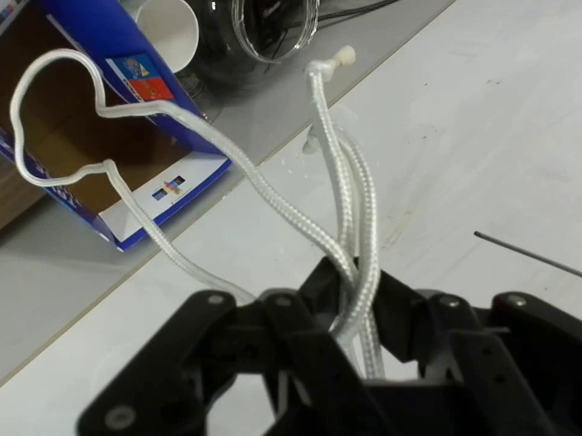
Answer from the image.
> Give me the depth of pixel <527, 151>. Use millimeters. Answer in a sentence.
It's 407 mm away.
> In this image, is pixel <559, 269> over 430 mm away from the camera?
no
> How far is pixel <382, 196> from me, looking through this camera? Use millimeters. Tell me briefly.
Around 430 mm.
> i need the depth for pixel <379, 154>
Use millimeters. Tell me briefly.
Around 470 mm.
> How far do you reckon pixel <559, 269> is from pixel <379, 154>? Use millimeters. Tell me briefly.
Estimated: 201 mm.
